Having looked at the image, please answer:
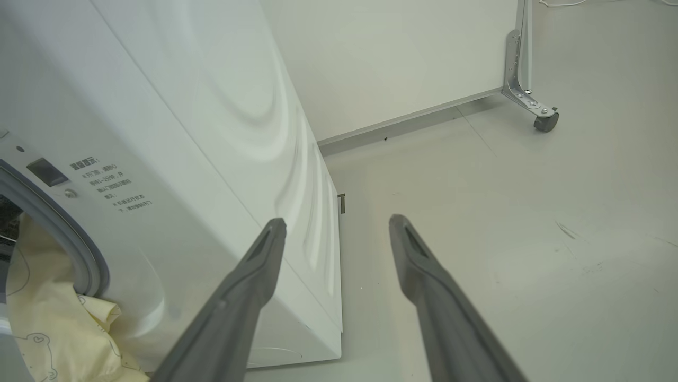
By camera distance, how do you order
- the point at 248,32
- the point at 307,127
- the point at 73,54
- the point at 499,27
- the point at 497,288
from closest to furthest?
1. the point at 73,54
2. the point at 248,32
3. the point at 497,288
4. the point at 307,127
5. the point at 499,27

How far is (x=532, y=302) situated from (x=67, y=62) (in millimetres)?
625

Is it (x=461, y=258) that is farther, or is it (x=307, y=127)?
(x=307, y=127)

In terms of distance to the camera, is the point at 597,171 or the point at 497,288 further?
the point at 597,171

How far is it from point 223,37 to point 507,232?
2.013 feet

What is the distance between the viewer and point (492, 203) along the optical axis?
606 millimetres

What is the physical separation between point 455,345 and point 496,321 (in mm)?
479

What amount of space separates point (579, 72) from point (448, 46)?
1.764 ft

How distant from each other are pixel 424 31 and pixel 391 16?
0.102 m

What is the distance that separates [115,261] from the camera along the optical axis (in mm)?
273

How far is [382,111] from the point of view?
826 millimetres

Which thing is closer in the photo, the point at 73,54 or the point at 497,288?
the point at 73,54

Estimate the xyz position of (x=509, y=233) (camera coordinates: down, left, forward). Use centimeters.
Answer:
(9.2, -36.2, 54.0)

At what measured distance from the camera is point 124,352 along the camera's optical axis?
375mm

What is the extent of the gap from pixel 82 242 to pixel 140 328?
165 mm

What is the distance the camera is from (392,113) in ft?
2.731

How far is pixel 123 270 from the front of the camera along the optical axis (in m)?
0.284

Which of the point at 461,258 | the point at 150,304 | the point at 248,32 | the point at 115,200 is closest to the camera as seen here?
the point at 115,200

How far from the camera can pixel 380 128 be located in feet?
3.084

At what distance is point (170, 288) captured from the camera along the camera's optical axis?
0.869 ft

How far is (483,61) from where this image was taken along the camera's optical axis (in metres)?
0.752

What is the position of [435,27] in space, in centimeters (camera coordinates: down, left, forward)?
(-43.1, -25.9, 67.8)

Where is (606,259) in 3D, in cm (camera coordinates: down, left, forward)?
(12.3, -48.1, 44.0)
